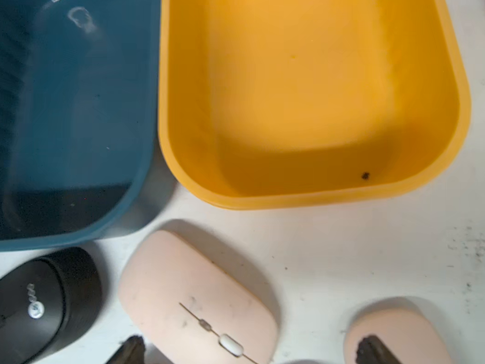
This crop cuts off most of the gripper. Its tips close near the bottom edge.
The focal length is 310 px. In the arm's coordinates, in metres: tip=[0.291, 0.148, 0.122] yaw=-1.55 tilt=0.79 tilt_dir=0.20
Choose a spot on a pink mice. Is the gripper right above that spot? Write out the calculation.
Pink mice: pixel (199, 308)
Where the gripper would land: (283, 316)
Offset right in the image ≈ -0.047 m
Offset up in the image ≈ 0.005 m
Image right, in the arm's axes = (cos(yaw), sin(yaw)) = (cos(-1.55), sin(-1.55)) = (0.021, -1.000)
Image up, in the arm's axes = (-sin(yaw), cos(yaw)) = (1.000, 0.021)
Move = offset right * image right + offset up * image up = -0.047 * (0.021, -1.000) + 0.005 * (1.000, 0.021) = (0.004, 0.047) m
New position = tip + move = (0.291, 0.148) + (0.004, 0.047) = (0.295, 0.195) m
Length of the move = sqrt(0.004^2 + 0.047^2) = 0.047 m
Lined up (within 0.02 m)? 0.047 >= 0.02, so no
